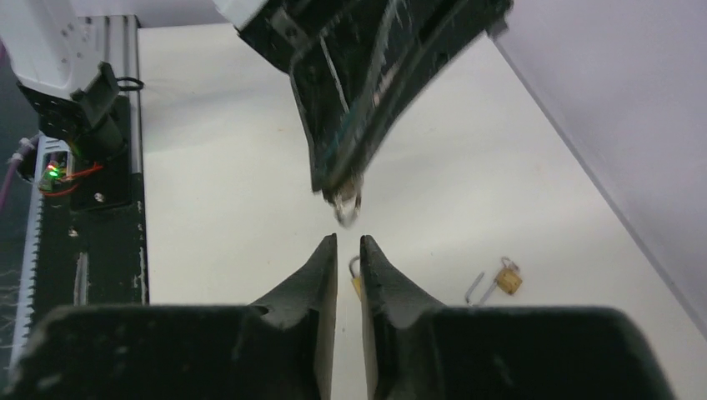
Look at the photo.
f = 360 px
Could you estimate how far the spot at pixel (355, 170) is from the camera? 15 cm.
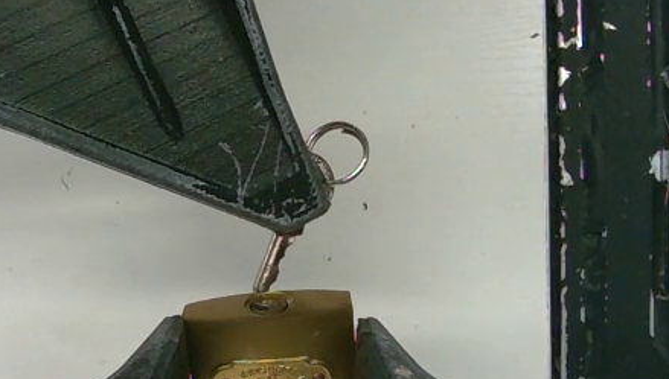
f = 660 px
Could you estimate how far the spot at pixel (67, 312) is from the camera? 44 cm.
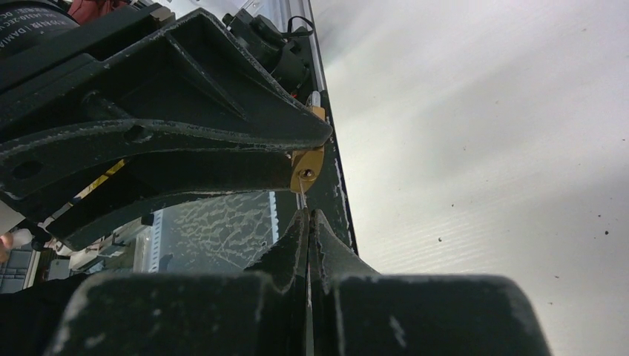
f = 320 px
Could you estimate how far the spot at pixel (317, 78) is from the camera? 49 cm.
